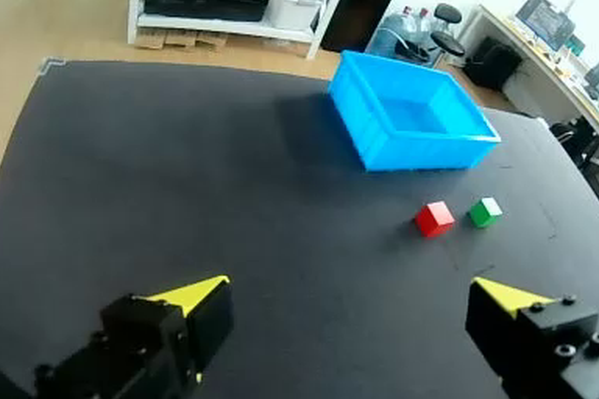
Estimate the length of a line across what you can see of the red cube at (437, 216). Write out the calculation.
Physical size ~ 4.4 cm
Edges: (416, 228), (449, 211)
Size in the image = sqrt((449 - 416)**2 + (228 - 211)**2) = 37 px
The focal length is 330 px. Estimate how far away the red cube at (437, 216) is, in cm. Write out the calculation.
Distance = focal length * physical size / size in the image = 330 * 4.4 / 37 = 39.2 cm
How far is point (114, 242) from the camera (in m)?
0.220
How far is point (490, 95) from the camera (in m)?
2.860
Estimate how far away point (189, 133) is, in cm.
33.2
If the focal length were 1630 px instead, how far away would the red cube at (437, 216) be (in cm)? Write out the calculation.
Distance = focal length * physical size / size in the image = 1630 * 4.4 / 37 = 193.8 cm
